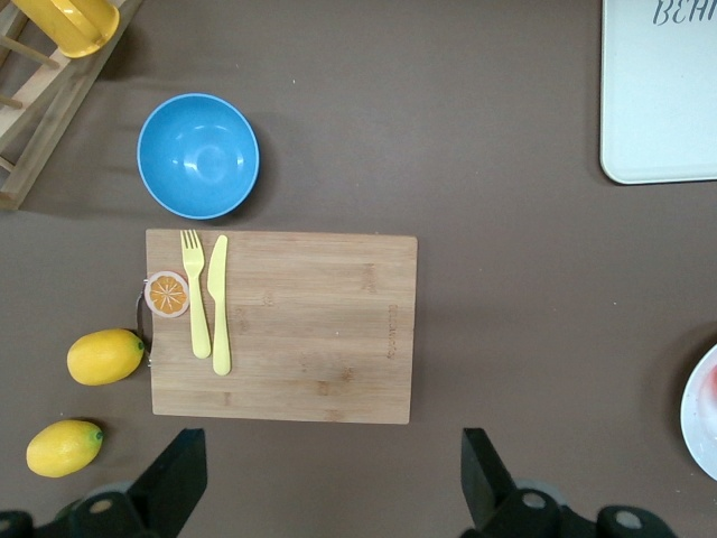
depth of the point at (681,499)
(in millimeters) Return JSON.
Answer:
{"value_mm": 567}
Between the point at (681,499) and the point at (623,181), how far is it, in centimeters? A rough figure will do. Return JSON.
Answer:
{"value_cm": 42}
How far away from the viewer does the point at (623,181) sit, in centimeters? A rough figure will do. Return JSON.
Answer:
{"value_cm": 51}
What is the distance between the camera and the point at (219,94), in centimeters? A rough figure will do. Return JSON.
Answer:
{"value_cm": 51}
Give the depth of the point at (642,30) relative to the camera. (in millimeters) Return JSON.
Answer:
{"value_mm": 496}
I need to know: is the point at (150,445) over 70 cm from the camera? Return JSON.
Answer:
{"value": false}
